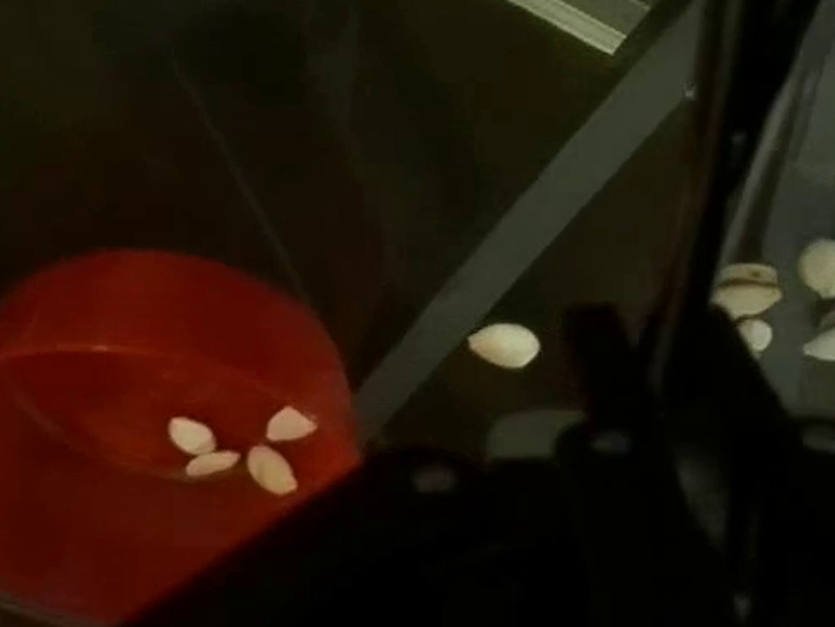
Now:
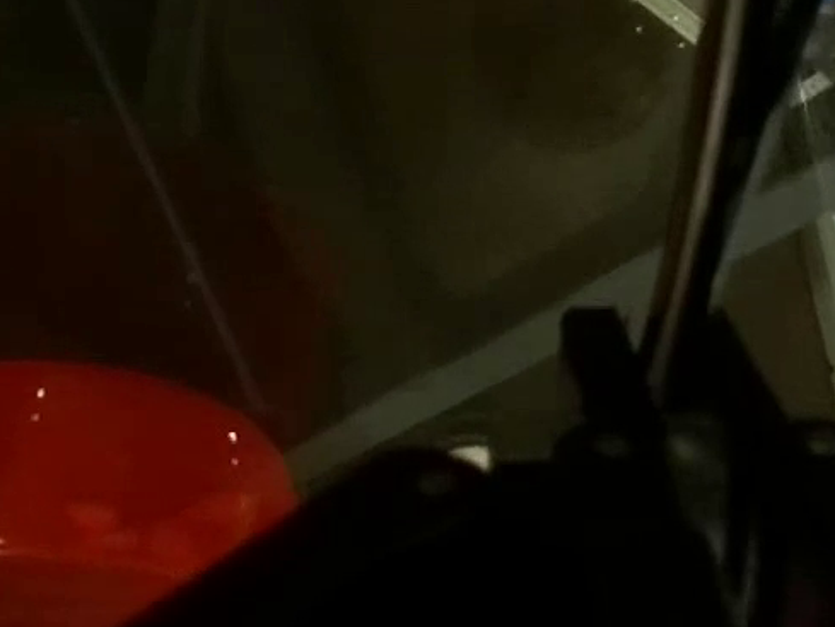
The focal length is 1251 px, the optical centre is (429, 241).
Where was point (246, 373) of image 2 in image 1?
[301, 278]
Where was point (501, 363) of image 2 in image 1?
[510, 243]
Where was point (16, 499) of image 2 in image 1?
[92, 318]
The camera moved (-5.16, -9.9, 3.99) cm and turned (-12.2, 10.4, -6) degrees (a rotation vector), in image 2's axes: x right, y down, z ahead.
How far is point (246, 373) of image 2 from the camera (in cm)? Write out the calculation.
Same point in image 1: (301, 278)
Lens distortion: small
With the camera's turn undone = (301, 278) rotated by (12.2, -10.4, 6) degrees = (71, -22)
Parallax in y = -22 - 373 = -395 px
Pixels from centre = -22 - 241 = -263 px
Depth = (focal length * move down - pixels from centre * move ahead) / parallax = (1251 * (-9.9) - (-263) * 3.99) / (-395) = (-12384.9 - (-1049.37)) / (-395) = -11335.53 / (-395) = 28.7 cm
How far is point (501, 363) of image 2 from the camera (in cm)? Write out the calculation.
Same point in image 1: (510, 243)
Lens distortion: small
With the camera's turn undone = (510, 243) rotated by (12.2, -10.4, 6) degrees = (295, -32)
Parallax in y = -32 - 363 = -395 px
Pixels from centre = -32 - 241 = -273 px
Depth = (focal length * move down - pixels from centre * move ahead) / parallax = (1251 * (-9.9) - (-273) * 3.99) / (-395) = (-12384.9 - (-1089.27)) / (-395) = -11295.63 / (-395) = 28.6 cm
